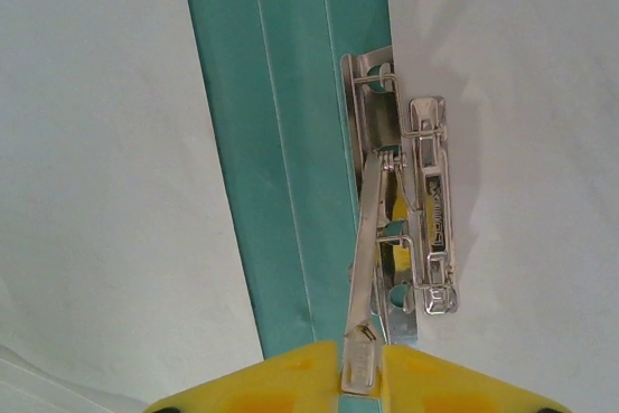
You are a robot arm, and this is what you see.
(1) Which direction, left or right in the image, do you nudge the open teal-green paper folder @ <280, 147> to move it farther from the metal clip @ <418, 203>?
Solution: left
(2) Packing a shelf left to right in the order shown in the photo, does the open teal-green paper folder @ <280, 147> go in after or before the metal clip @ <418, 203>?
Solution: before
